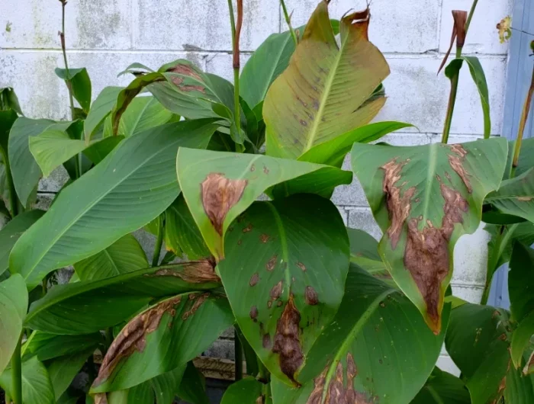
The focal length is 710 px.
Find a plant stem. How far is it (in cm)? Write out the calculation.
Pixel: (158, 243)
Endpoints: (154, 266), (161, 217)
Span in pixels = √((161 - 154)² + (266 - 217)²) = 49 px
Actual span ≈ 10.8 cm
Depth = focal length · actual span / span in pixels = 710 · 10.8 / 49 = 156.5 cm
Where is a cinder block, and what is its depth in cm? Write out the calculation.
Pixel: (433, 95)
Endpoints: (386, 92), (502, 100)
Span in pixels = √((502 - 386)² + (100 - 92)²) = 116 px
Actual span ≈ 32.2 cm
Depth = focal length · actual span / span in pixels = 710 · 32.2 / 116 = 197.1 cm
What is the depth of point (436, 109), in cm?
196.8
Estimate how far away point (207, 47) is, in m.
2.047
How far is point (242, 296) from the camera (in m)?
0.994
